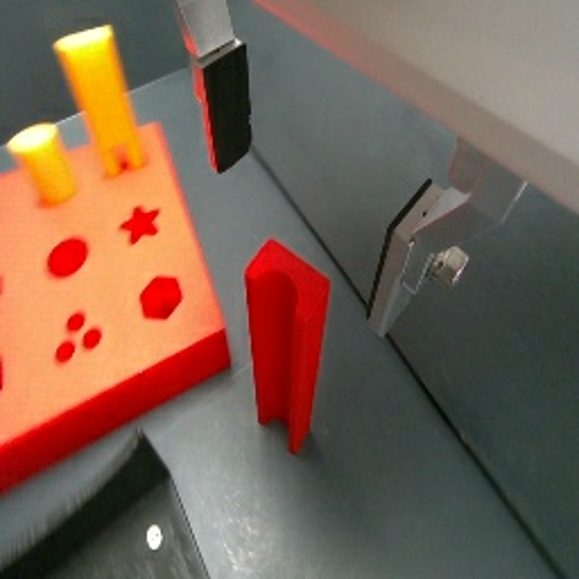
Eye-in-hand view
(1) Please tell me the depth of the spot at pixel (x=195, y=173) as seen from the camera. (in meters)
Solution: about 0.438 meters
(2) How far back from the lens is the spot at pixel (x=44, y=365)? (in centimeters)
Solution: about 26.4 centimeters
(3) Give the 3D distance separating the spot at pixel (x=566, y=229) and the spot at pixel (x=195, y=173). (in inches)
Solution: about 14.6 inches
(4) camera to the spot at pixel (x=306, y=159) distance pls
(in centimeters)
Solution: about 39.4 centimeters
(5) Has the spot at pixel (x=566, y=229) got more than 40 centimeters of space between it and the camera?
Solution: nope
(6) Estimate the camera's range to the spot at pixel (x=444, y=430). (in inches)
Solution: about 11.6 inches
